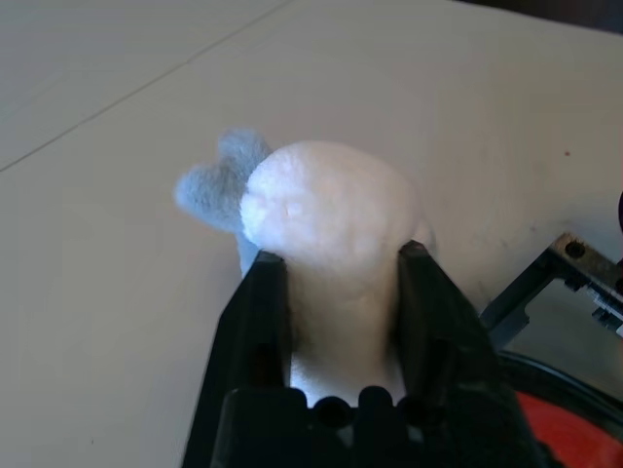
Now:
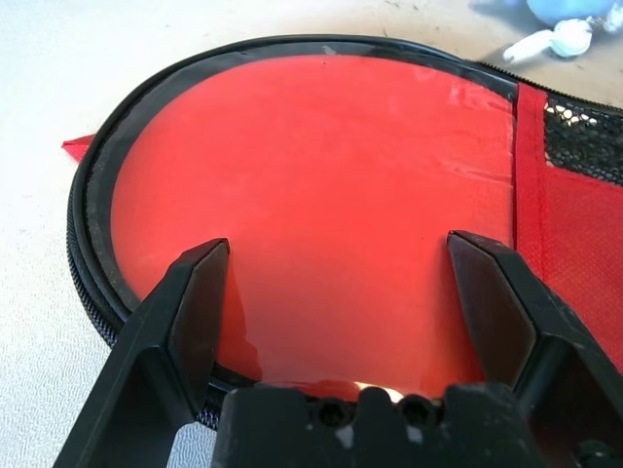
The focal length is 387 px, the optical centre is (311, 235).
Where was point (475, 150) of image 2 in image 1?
out of view
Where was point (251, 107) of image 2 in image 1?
hidden
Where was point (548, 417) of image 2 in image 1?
on the gripper
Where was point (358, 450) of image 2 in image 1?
on the gripper
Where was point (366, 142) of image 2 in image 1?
out of view
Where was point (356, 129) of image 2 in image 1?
out of view
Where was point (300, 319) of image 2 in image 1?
out of view
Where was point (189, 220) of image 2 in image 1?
out of view
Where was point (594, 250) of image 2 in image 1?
out of view
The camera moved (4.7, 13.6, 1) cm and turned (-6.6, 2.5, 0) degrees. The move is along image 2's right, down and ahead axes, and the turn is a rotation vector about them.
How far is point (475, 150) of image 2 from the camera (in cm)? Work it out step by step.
Same point in image 1: out of view, so can't triangulate
Estimated depth ≈ 16.1 cm
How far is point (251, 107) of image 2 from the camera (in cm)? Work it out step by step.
Same point in image 1: hidden, so can't triangulate
Estimated depth ≈ 17.3 cm
